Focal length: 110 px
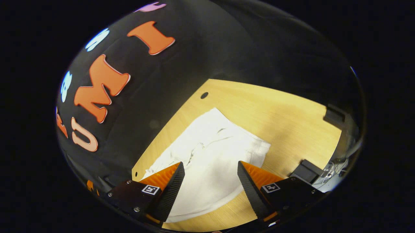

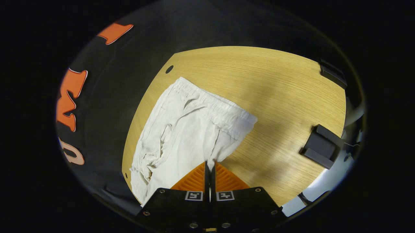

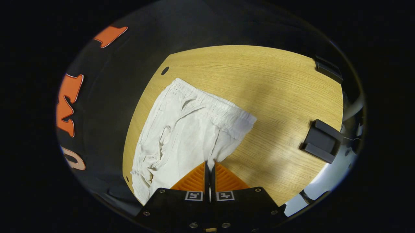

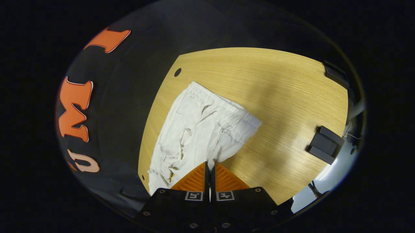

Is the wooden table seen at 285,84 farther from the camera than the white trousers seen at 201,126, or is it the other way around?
white trousers
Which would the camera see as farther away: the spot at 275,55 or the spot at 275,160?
spot at 275,55
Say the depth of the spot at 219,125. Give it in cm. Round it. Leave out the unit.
23
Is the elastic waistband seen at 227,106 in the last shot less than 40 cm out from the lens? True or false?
true
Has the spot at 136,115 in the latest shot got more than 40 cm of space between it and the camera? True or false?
true
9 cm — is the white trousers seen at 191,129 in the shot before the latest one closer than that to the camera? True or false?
false
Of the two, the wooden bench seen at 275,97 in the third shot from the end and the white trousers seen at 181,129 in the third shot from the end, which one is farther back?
white trousers
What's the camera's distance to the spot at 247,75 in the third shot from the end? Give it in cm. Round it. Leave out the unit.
20
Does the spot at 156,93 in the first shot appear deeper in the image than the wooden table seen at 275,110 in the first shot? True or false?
true
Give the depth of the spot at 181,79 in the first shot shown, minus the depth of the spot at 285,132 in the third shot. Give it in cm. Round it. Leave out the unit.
43
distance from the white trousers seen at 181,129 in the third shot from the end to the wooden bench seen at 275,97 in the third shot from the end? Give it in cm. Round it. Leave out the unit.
22
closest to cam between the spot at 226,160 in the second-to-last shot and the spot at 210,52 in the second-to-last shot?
spot at 226,160 in the second-to-last shot
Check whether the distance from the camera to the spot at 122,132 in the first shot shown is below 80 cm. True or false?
true
